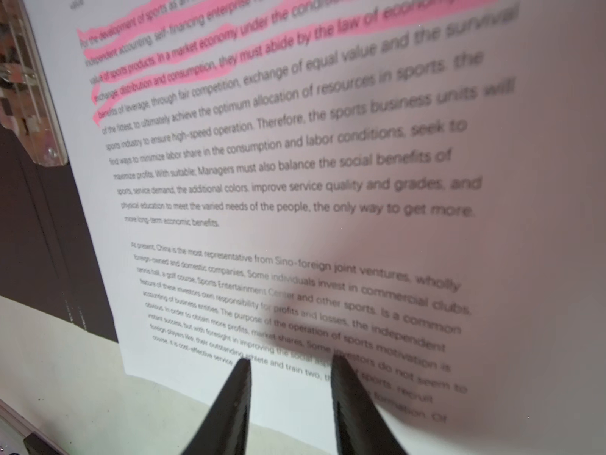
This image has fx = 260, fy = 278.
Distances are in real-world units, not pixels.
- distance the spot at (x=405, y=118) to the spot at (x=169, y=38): 7.9 cm.
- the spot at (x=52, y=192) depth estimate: 13.9 cm.
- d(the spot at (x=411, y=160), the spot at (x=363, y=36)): 3.1 cm.
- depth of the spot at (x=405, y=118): 6.7 cm.
